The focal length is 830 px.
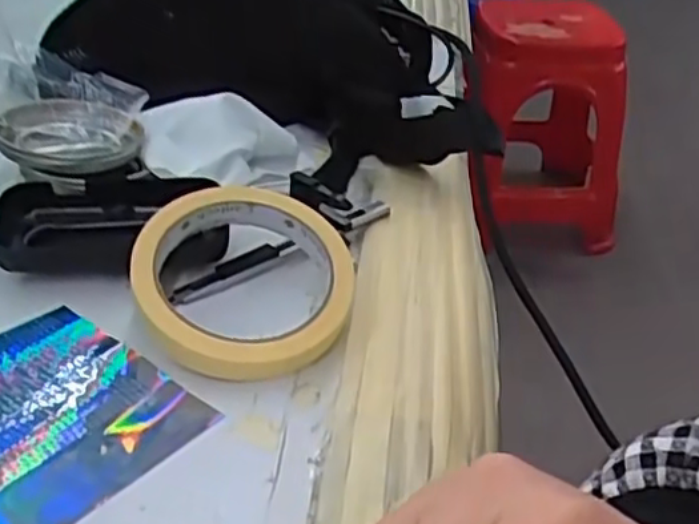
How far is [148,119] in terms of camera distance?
50.1cm

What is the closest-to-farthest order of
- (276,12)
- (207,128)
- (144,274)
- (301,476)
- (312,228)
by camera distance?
1. (301,476)
2. (144,274)
3. (312,228)
4. (207,128)
5. (276,12)

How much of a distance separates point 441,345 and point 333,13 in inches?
9.93

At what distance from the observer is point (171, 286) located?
404mm

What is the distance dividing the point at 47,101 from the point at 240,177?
0.126 metres

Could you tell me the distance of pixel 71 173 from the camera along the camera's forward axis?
0.446 meters

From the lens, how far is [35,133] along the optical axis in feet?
1.542

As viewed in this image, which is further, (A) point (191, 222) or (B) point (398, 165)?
(B) point (398, 165)

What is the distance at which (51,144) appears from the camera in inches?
18.48

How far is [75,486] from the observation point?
30.3cm

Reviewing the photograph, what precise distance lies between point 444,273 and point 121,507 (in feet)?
0.639

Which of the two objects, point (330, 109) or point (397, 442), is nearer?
point (397, 442)

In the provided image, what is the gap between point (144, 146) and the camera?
48.7 centimetres

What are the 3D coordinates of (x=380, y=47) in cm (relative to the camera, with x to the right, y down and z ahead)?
(2.0, -13.9, 53.9)

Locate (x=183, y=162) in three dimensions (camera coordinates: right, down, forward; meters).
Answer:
(-0.092, -0.055, 0.462)

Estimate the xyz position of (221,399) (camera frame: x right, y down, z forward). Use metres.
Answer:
(-0.052, 0.057, 0.343)

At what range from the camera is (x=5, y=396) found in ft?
1.106

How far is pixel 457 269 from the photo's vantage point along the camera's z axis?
425 mm

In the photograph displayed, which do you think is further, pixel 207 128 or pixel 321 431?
pixel 207 128

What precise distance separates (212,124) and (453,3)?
409 mm

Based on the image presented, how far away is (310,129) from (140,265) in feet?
0.724

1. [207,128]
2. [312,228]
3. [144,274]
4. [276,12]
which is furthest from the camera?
[276,12]

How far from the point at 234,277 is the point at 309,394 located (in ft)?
0.285
